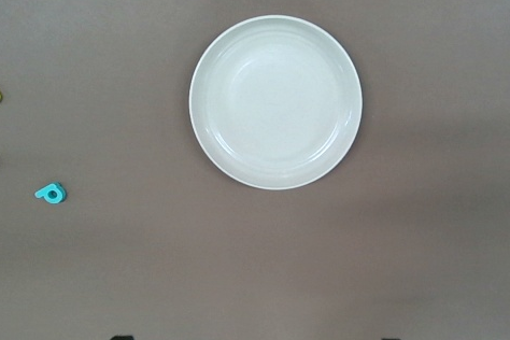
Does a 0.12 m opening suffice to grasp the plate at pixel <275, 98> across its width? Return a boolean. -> false
